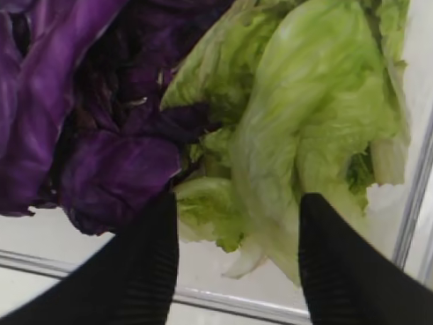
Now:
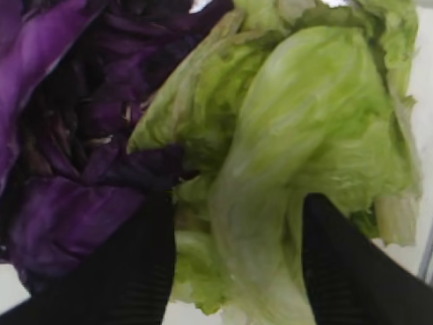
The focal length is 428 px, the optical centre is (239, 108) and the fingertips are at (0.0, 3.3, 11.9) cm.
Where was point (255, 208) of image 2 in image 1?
[269, 152]
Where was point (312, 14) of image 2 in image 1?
out of view
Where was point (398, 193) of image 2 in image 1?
[390, 139]
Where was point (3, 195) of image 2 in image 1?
[59, 141]
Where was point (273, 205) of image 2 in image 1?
[284, 149]
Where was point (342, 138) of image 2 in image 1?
[342, 90]
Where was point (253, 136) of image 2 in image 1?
[268, 89]
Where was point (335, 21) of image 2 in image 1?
out of view
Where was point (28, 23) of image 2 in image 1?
out of view
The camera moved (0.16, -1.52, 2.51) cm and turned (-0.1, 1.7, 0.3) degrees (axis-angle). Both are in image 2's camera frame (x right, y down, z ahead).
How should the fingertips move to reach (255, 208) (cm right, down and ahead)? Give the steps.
In image 1: (269, 152)
Lens distortion: small
Corrected for the turn = (269, 152) rotated by (0.1, -1.7, -0.3) degrees = (256, 151)
Disparity in y = 151 - 208 = -57 px
Pixels from centre = 151 - 108 = 43 px
Depth = (focal length * move down - pixels from centre * move ahead) / disparity = (428 * (-1.52) - 43 * 2.51) / (-57) = (-650.56 - 107.93) / (-57) = -758.49 / (-57) = 13.3 cm
Right of the camera = (x - centre x) * depth / focal length = (255 - 239) * 13.3 / 428 = 0.5 cm
Down from the camera = (y - centre y) * depth / focal length = (208 - 108) * 13.3 / 428 = 3.1 cm
Offset = (right, down, depth) - fingertips = (0.5, 3.1, 13.3) - (0.0, 3.3, 11.9) = (0.5, -0.2, 1.4) cm
Between the fingers? maybe
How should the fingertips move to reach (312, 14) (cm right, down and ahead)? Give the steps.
In image 1: out of view, so can't triangulate
Depth by eye: about 12.5 cm
Right of the camera = (x - centre x) * depth / focal length = (312 - 239) * 12.5 / 428 = 2.1 cm
Down from the camera = (y - centre y) * depth / focal length = (14 - 108) * 12.5 / 428 = -2.7 cm
Offset = (right, down, depth) - fingertips = (2.1, -2.7, 12.5) - (0.0, 3.3, 11.9) = (2.1, -6.0, 0.6) cm
Between the fingers? no
